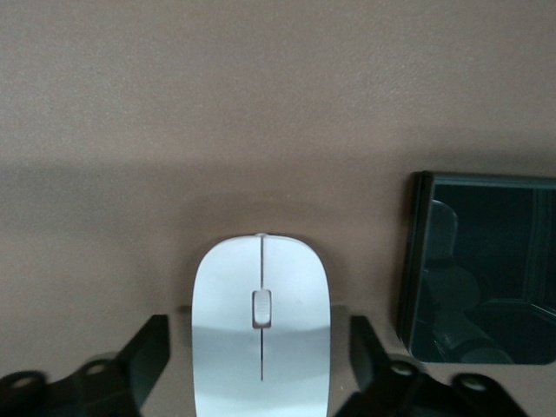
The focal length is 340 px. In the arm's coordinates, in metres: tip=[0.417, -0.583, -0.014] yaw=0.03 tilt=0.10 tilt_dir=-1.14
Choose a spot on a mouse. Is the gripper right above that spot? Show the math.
Mouse: pixel (261, 335)
Where the gripper would land: (259, 339)
Offset right in the image ≈ 0.002 m
Offset up in the image ≈ 0.019 m
Image right, in the arm's axes = (cos(yaw), sin(yaw)) = (cos(0.03), sin(0.03)) = (1.000, 0.030)
Image up, in the arm's axes = (-sin(yaw), cos(yaw)) = (-0.030, 1.000)
Move = offset right × image right + offset up × image up = 0.002 × (1.000, 0.030) + 0.019 × (-0.030, 1.000) = (0.001, 0.019) m
Goal = tip + move = (0.417, -0.583) + (0.001, 0.019) = (0.418, -0.564) m
Length of the move = √(0.001² + 0.019²) = 0.019 m
Lined up (within 0.02 m)? 0.019 < 0.02, so yes
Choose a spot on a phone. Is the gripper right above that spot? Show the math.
Phone: pixel (479, 265)
Where the gripper would land: (259, 339)
Offset right in the image ≈ 0.093 m
Offset up in the image ≈ 0.042 m
Image right, in the arm's axes = (cos(yaw), sin(yaw)) = (cos(0.03), sin(0.03)) = (1.000, 0.030)
Image up, in the arm's axes = (-sin(yaw), cos(yaw)) = (-0.030, 1.000)
Move = offset right × image right + offset up × image up = 0.093 × (1.000, 0.030) + 0.042 × (-0.030, 1.000) = (0.092, 0.045) m
Goal = tip + move = (0.417, -0.583) + (0.092, 0.045) = (0.509, -0.538) m
Length of the move = √(0.092² + 0.045²) = 0.102 m
Lined up (within 0.02 m)? 0.102 ≥ 0.02, so no
